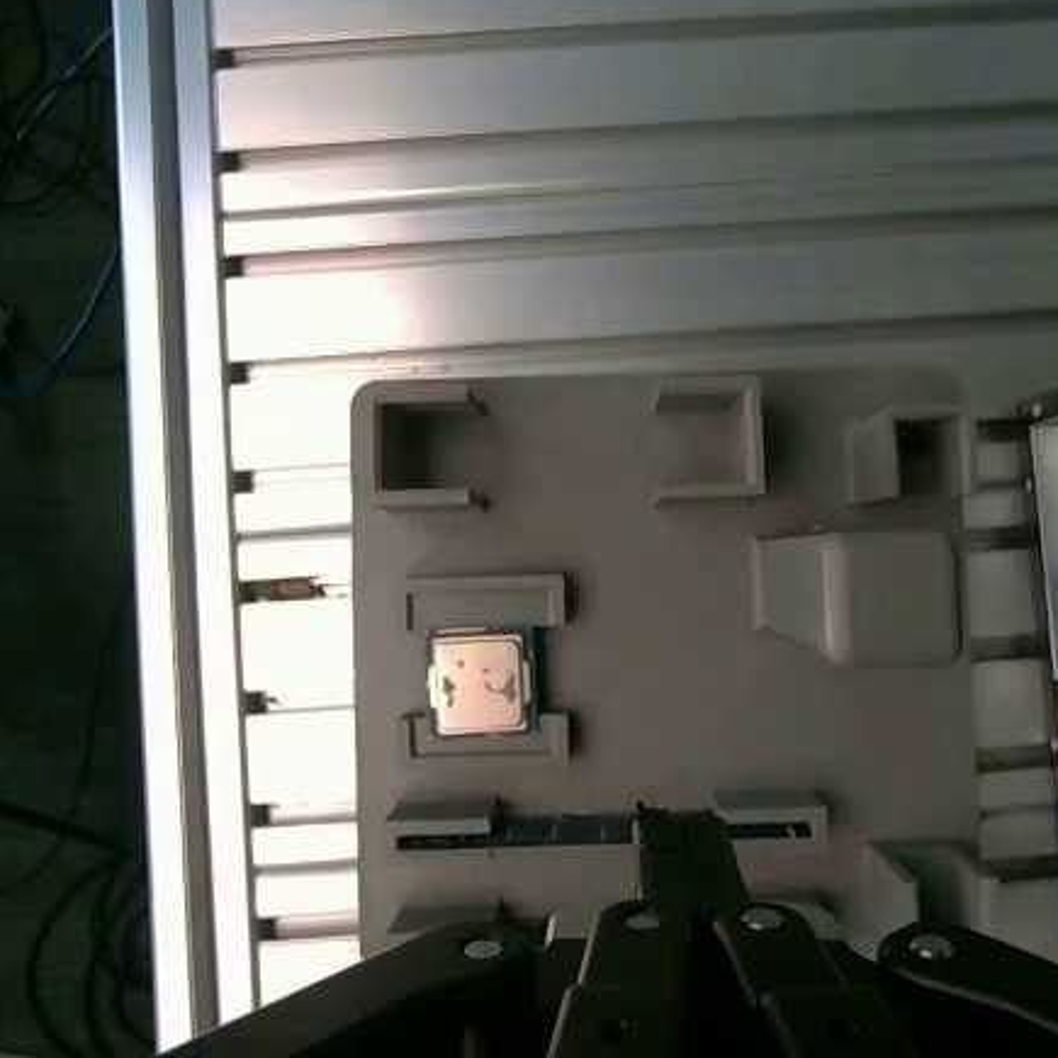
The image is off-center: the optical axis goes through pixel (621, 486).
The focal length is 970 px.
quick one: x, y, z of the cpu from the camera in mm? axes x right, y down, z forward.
(-47, 67, 325)
